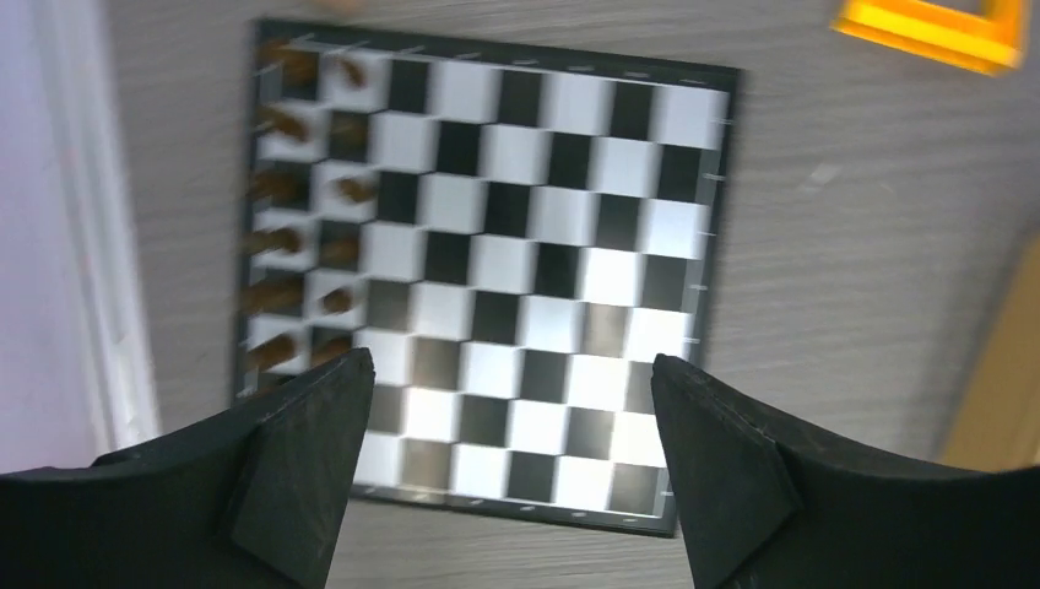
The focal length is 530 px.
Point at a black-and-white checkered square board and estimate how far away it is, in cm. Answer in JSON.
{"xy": [543, 152], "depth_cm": 30.4}
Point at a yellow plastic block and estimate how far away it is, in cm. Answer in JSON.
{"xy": [976, 42], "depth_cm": 29.2}
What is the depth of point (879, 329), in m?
0.33
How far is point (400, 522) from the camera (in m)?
0.34
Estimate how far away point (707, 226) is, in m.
0.31
